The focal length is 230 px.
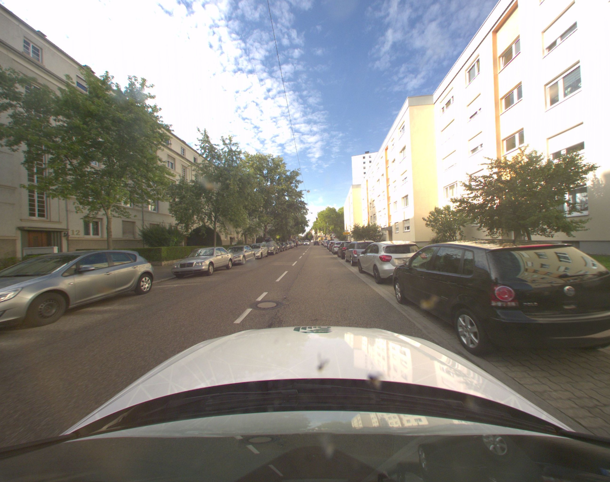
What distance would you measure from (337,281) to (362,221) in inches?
2148

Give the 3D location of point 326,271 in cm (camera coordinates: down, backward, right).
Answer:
(159, -1143, 86)

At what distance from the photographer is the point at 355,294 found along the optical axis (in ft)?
20.8

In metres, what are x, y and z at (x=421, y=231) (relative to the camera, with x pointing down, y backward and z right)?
(-0.83, -23.73, 11.64)

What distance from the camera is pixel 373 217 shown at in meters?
46.5

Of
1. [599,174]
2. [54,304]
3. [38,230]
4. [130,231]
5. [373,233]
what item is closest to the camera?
[54,304]

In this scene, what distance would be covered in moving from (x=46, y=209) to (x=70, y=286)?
17.4 m

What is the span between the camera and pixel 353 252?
1313 cm

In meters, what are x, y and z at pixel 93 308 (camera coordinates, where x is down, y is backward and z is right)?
(1.67, -5.59, -5.29)

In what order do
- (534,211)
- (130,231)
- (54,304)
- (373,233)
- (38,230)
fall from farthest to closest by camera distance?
(373,233)
(130,231)
(38,230)
(534,211)
(54,304)

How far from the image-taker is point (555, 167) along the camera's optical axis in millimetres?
8246

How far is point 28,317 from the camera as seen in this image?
4.42 m

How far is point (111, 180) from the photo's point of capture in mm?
10204

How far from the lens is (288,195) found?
4664 cm

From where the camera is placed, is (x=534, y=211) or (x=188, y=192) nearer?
(x=534, y=211)

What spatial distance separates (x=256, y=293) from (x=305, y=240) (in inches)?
2739

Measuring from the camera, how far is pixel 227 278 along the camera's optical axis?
9451 mm

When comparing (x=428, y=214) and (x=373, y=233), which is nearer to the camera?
(x=428, y=214)

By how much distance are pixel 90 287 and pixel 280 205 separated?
152 ft

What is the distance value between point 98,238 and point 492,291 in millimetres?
25960

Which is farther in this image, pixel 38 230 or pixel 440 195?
pixel 440 195

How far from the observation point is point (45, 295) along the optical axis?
15.2ft

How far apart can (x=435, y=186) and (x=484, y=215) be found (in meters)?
15.5
